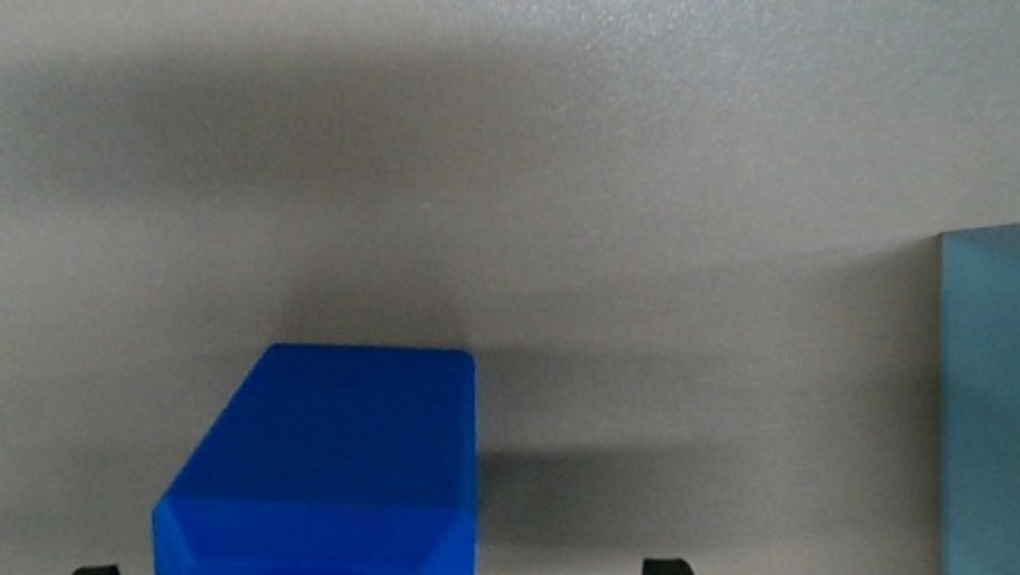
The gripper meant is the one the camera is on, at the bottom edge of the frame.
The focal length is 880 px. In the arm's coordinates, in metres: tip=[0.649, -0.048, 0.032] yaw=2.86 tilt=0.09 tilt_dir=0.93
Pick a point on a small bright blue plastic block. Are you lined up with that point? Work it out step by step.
Small bright blue plastic block: at (316, 521)
Going straight down, the gripper lands at: (391, 556)
Gap right in the picture ≈ -0.006 m
Gap up in the picture ≈ 0.025 m
Picture right, in the arm's axes = (cos(yaw), sin(yaw)) = (cos(2.86), sin(2.86)) = (-0.961, 0.278)
Picture up, in the arm's axes = (-sin(yaw), cos(yaw)) = (-0.278, -0.961)
Move = gap right * picture right + gap up * picture up = -0.006 * (-0.961, 0.278) + 0.025 * (-0.278, -0.961) = (-0.001, -0.026) m
Target = tip + move = (0.649, -0.048) + (-0.001, -0.026) = (0.648, -0.074) m
Distance to move = sqrt((-0.001)^2 + (-0.026)^2) = 0.026 m
Lined up (within 0.02 m)? 0.026 >= 0.02, so no
